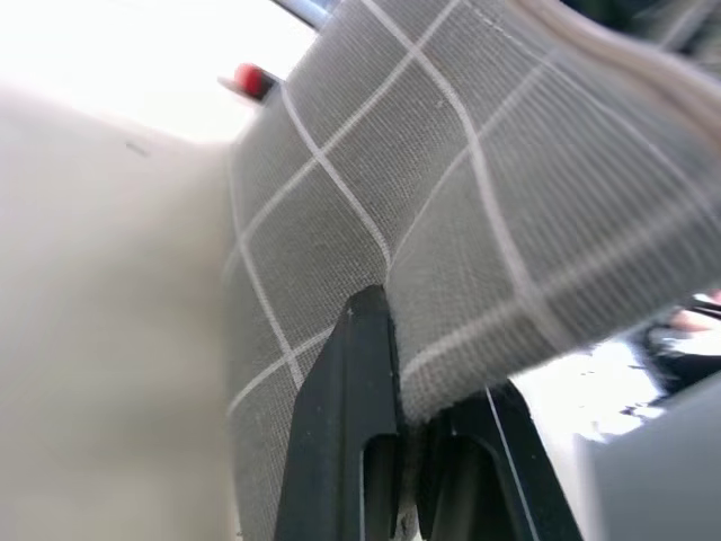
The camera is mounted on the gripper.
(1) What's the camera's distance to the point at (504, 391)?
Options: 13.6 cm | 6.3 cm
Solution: 6.3 cm
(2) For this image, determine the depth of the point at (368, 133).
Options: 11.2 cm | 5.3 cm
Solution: 11.2 cm
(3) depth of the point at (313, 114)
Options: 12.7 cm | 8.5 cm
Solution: 12.7 cm
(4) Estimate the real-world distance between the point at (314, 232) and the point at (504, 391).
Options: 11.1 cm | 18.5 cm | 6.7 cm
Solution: 6.7 cm
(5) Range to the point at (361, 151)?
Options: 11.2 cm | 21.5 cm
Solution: 11.2 cm
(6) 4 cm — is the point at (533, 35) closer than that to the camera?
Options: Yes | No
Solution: No
